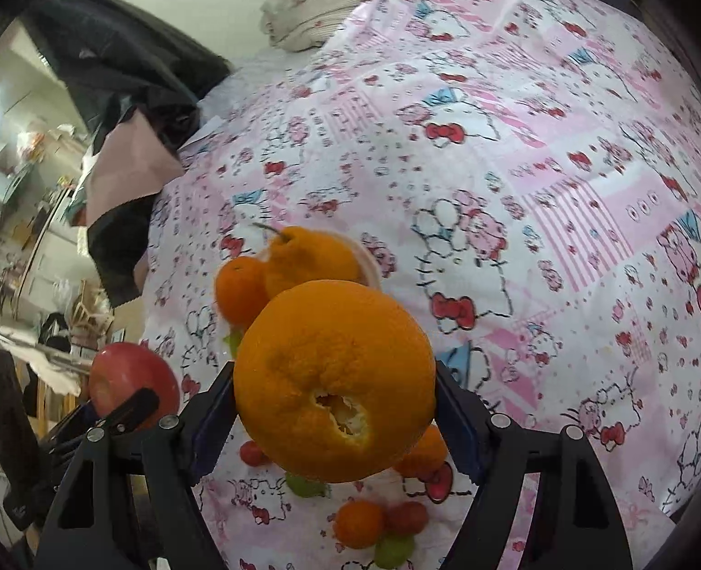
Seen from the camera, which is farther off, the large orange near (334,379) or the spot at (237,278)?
The spot at (237,278) is the more distant one.
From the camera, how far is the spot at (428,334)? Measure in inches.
Looks like 9.3 in.
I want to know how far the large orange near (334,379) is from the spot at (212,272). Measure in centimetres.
About 35.5 cm, straight-line.
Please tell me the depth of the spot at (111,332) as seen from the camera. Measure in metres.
Its depth is about 1.467 m.
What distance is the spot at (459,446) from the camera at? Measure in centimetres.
It's about 7.3 cm away.
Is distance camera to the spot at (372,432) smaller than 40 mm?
No
